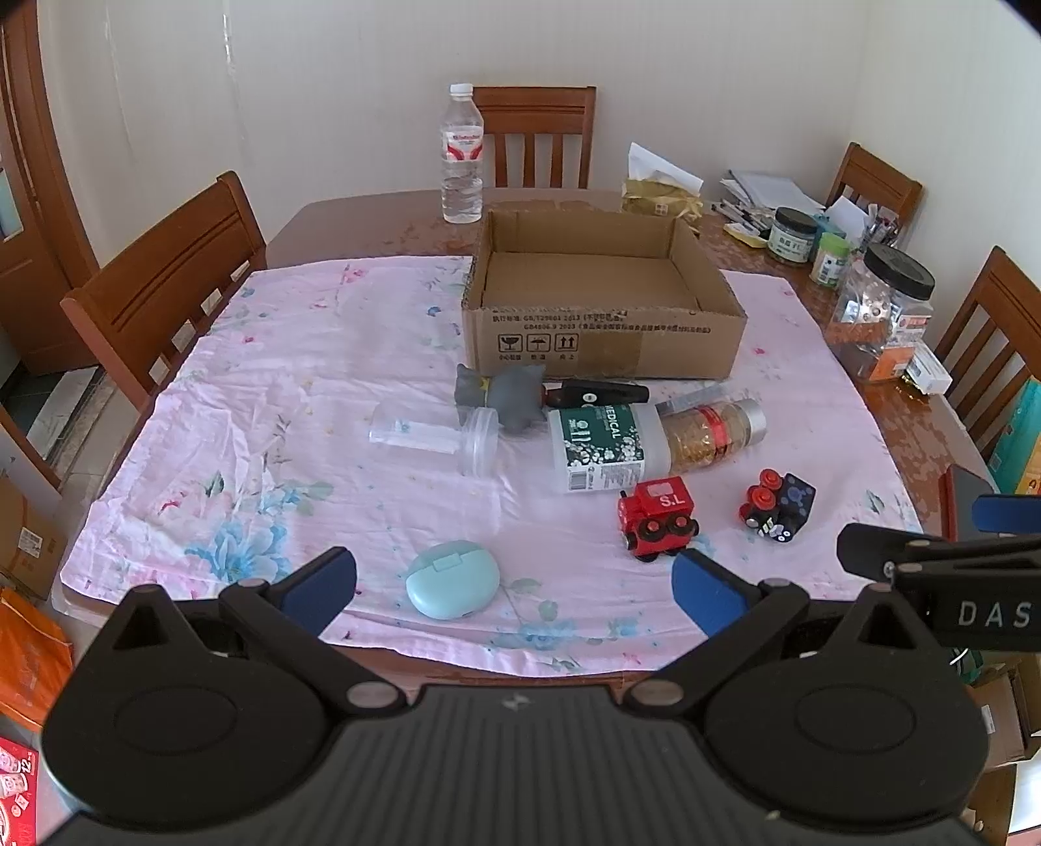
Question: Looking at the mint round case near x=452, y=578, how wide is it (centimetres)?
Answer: 6.1 cm

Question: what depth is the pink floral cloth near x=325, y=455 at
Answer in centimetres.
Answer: 37.8 cm

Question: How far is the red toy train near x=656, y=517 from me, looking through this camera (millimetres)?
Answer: 311 mm

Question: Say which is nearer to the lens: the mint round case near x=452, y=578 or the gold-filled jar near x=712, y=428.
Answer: The mint round case

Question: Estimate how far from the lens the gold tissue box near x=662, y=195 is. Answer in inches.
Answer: 26.0 in

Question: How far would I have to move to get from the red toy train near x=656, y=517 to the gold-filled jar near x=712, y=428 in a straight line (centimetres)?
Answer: 8.7 cm

